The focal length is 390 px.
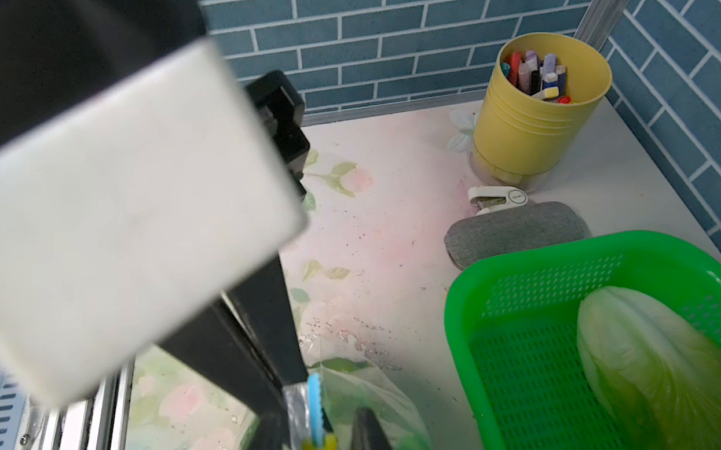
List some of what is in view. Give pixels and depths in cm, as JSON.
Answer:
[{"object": "grey case", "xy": [518, 229], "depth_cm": 50.2}]

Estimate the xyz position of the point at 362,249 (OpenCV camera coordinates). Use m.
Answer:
(0.000, 0.028, 0.511)

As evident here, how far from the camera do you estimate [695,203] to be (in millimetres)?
563

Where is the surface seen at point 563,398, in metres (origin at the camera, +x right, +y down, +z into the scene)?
(0.201, 0.163, 0.439)

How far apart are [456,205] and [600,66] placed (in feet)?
0.694

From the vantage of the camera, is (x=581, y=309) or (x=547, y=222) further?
(x=547, y=222)

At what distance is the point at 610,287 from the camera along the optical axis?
44.6cm

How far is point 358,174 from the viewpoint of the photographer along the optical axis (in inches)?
22.39

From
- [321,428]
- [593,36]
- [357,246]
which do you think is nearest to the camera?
[321,428]

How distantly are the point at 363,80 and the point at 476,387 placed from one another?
0.460 metres

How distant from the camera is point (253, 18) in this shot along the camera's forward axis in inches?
19.84

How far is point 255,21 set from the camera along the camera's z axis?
1.670 feet

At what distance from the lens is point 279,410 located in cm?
10.5

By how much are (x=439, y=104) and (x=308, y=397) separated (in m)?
0.639

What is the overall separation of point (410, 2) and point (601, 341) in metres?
0.443

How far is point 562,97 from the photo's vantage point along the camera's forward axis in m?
0.445

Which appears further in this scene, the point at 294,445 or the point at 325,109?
the point at 325,109

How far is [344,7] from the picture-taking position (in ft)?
1.729
